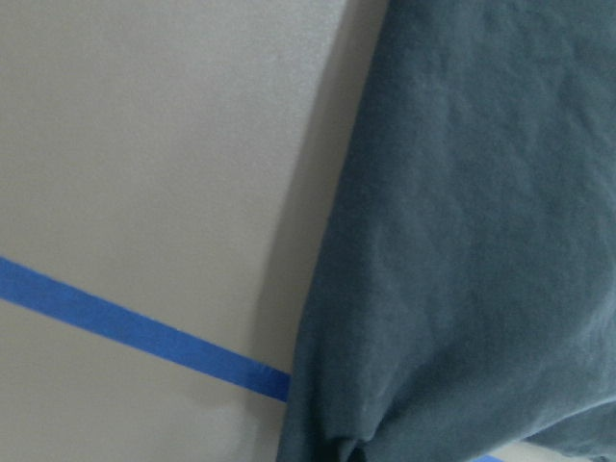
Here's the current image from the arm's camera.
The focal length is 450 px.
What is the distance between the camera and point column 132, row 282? roughly 129mm
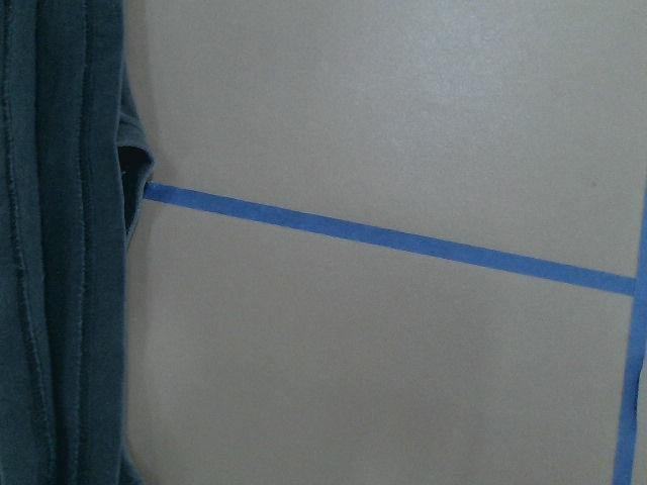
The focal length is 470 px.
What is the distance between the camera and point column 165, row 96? roughly 260mm
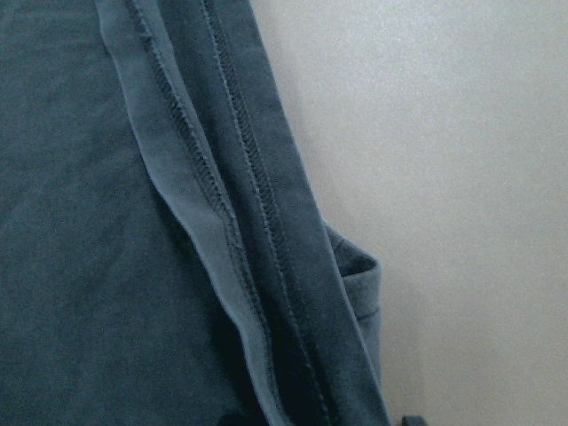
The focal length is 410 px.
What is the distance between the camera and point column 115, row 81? roughly 179mm
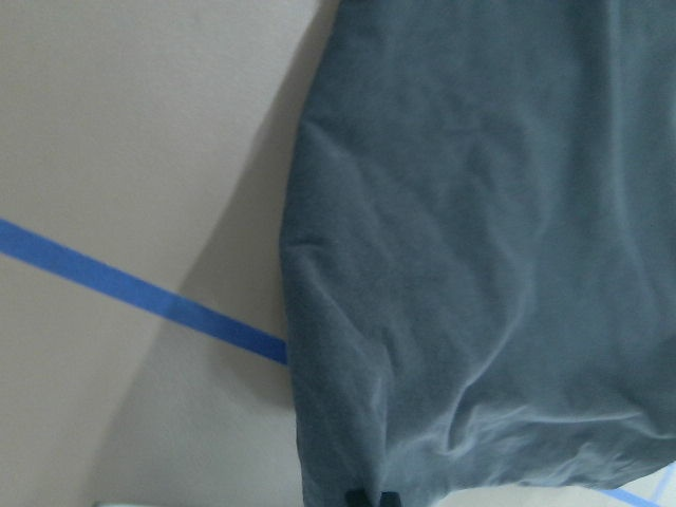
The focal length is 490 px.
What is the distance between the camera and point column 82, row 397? roughly 175mm
